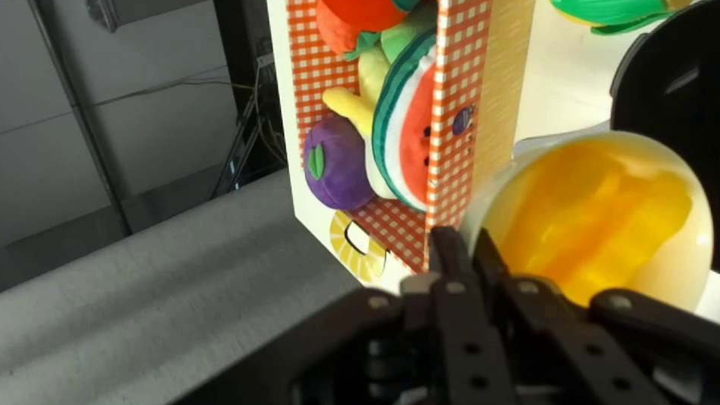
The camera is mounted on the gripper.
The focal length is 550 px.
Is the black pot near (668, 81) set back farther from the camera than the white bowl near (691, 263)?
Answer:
Yes
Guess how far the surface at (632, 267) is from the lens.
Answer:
19.4 centimeters
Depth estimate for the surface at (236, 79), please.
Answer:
320.1 centimeters
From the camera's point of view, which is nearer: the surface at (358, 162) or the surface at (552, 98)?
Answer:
The surface at (552, 98)
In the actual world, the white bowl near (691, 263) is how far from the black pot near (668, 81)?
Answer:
10.9 centimeters
